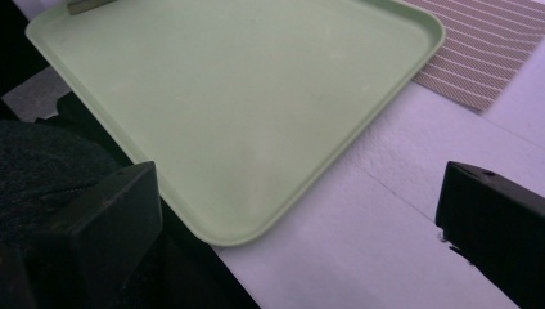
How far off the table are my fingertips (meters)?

about 0.077 m

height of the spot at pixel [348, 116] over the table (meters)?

about 0.000 m

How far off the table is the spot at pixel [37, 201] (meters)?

about 0.021 m

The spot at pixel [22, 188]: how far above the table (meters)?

about 0.024 m

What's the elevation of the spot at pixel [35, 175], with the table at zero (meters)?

about 0.020 m

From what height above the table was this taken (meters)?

about 0.179 m

